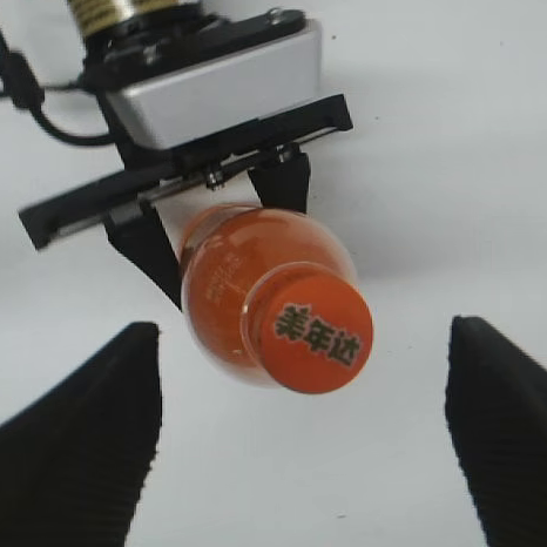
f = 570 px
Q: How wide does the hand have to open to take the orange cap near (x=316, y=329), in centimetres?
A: About 2.8 centimetres, judging by the image.
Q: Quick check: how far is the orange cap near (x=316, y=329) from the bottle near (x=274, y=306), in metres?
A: Around 0.012 metres, point to point.
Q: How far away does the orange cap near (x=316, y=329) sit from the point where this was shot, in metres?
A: 0.139 metres, roughly.
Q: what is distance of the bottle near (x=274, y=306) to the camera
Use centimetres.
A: About 13.8 centimetres.
